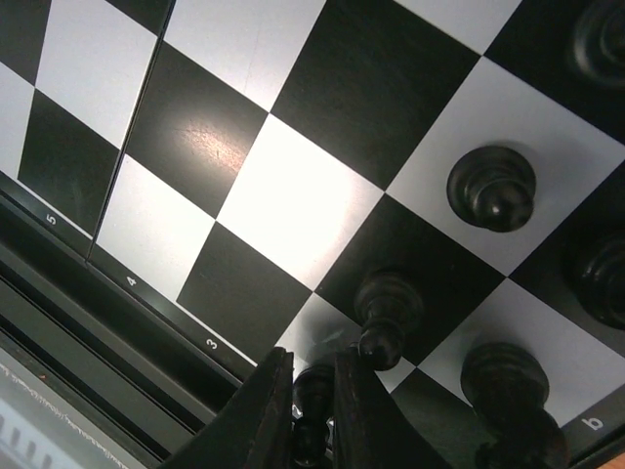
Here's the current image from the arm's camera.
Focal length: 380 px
Please state the horizontal and vertical adjustment that aligns the gripper's axis with the board @ (x=293, y=210). 0.006 metres left, 0.037 metres up
If I'm looking through this camera, how far away is the board @ (x=293, y=210)? 0.092 metres
